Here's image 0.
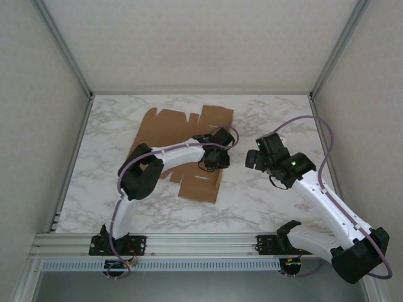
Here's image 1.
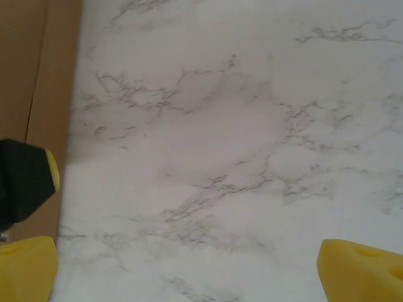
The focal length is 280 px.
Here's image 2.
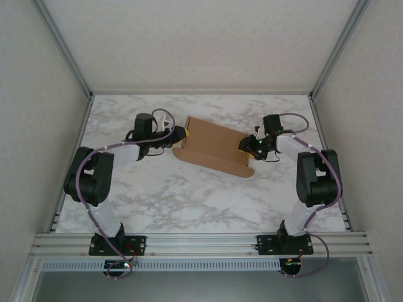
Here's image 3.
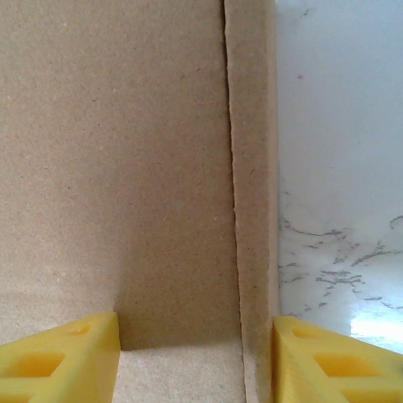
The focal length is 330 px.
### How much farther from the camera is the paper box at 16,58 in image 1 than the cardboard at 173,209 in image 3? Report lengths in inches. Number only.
7.9

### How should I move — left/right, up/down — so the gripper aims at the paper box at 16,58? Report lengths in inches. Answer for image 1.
7.5 to the left, then 1.3 up

